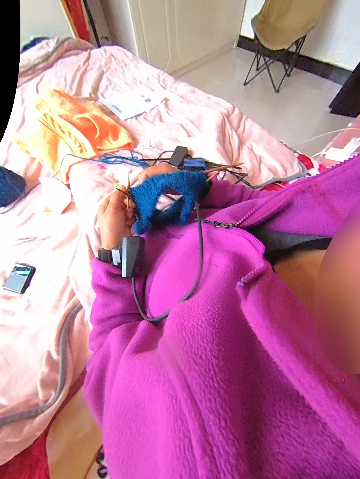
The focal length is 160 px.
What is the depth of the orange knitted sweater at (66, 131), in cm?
66.2
